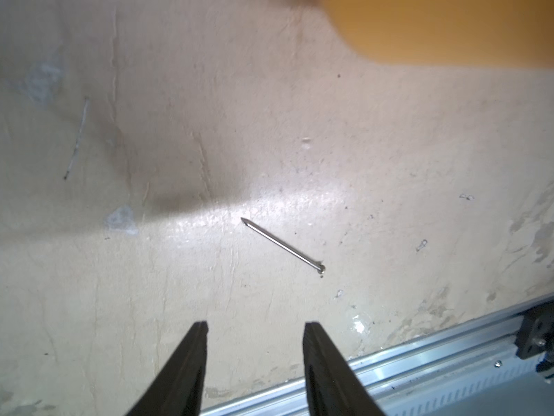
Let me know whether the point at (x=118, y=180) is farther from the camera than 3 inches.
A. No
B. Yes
B

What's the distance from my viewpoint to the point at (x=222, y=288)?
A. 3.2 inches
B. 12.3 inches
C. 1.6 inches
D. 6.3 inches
D

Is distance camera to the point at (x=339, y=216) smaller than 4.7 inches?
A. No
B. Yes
A

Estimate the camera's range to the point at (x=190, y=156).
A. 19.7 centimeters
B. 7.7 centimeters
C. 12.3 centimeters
C

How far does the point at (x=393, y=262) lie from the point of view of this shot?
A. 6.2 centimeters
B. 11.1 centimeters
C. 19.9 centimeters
C

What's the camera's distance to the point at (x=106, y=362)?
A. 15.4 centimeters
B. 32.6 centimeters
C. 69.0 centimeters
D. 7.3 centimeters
A

